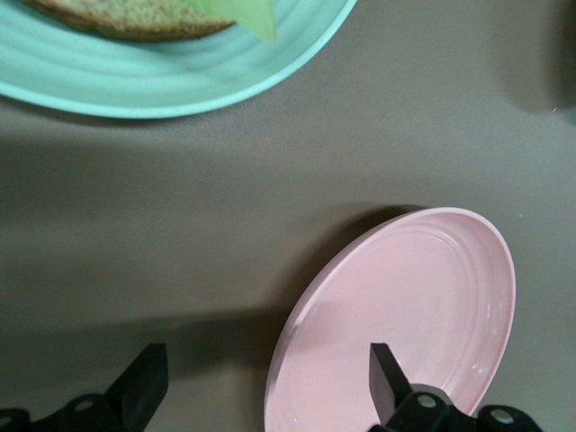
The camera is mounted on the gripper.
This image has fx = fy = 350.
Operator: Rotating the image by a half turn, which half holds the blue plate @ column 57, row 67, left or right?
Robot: Right.
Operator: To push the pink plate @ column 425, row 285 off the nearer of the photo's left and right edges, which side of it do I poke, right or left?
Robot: Left.
